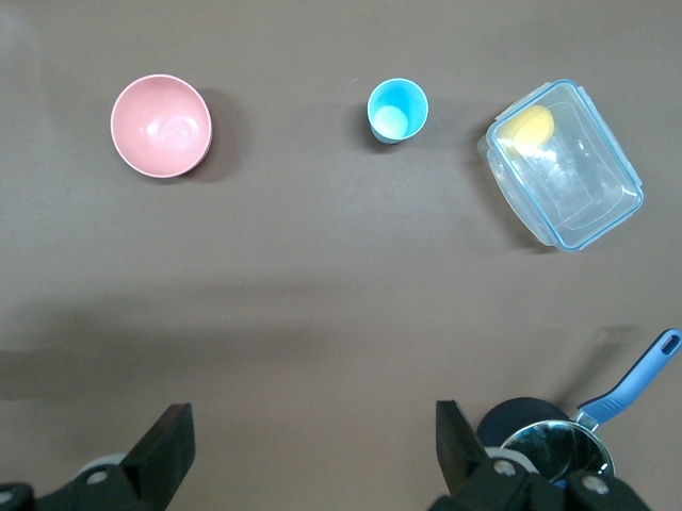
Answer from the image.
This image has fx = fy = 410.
width across the pink bowl near [162, 130]: 13.5 cm.
distance from camera to the sky-blue cup near [399, 103]: 58.2 cm.
